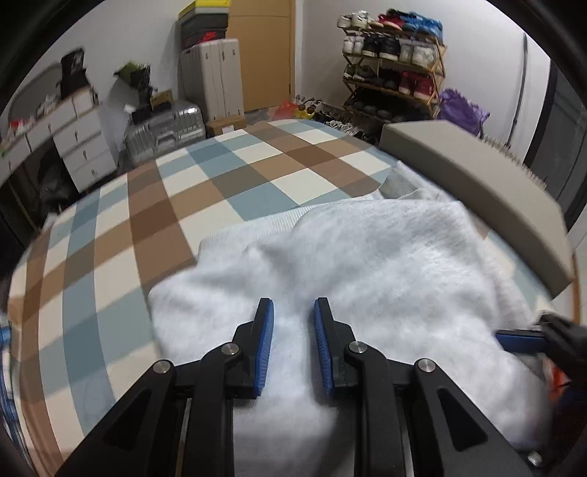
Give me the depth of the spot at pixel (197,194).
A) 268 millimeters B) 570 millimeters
A) 268 millimeters
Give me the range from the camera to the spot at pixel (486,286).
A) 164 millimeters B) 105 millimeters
B) 105 millimeters
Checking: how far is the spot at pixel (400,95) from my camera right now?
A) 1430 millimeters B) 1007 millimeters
B) 1007 millimeters
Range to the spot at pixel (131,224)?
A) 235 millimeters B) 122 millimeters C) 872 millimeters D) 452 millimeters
A) 235 millimeters
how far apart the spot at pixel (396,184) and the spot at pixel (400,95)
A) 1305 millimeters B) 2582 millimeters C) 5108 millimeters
A) 1305 millimeters
